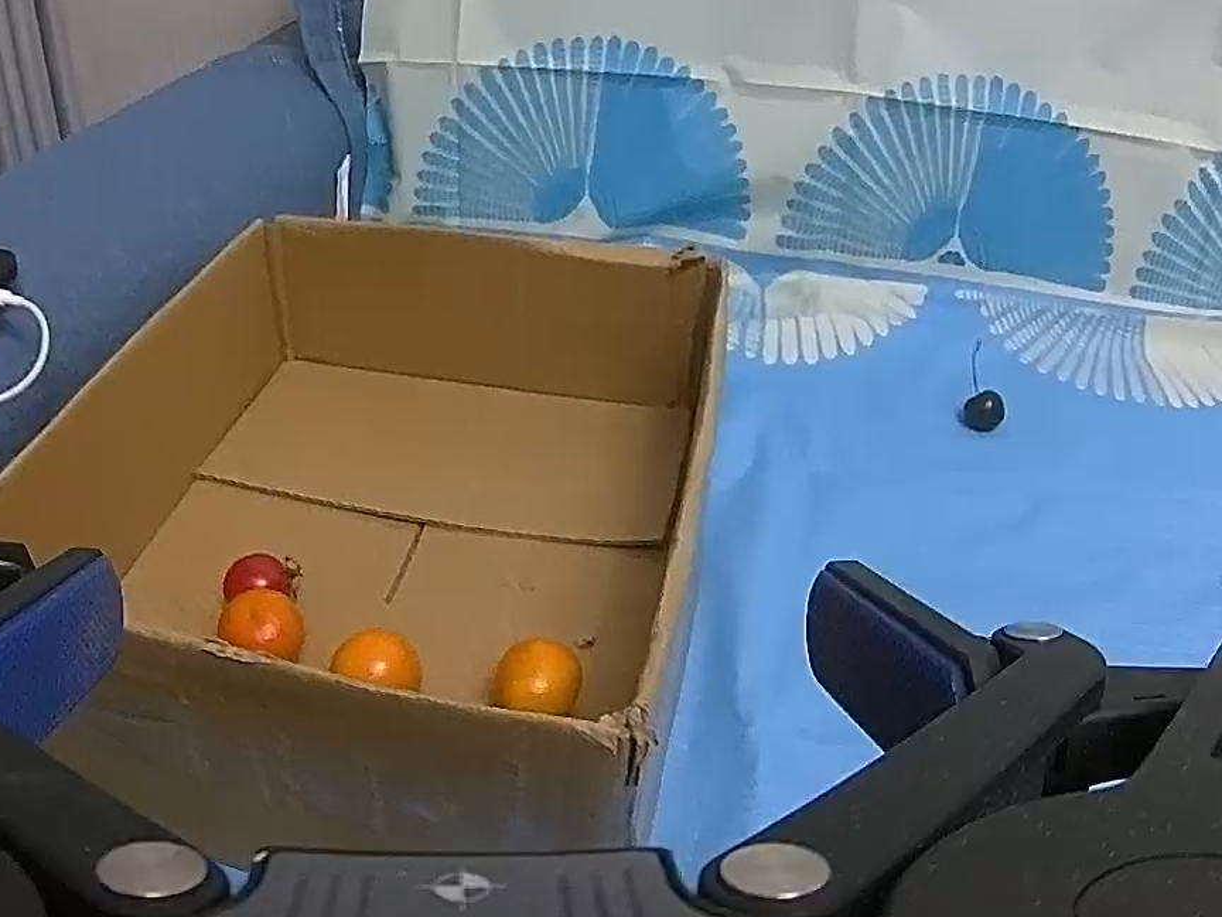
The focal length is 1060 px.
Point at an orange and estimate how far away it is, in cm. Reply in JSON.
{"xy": [542, 678], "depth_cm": 40.4}
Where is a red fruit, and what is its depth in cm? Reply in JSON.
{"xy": [259, 569], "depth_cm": 47.6}
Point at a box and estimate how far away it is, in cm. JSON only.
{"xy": [471, 429], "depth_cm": 61.5}
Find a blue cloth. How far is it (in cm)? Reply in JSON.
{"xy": [109, 218], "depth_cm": 62.3}
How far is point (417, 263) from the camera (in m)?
0.629
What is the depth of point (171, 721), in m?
0.352
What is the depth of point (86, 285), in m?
0.561
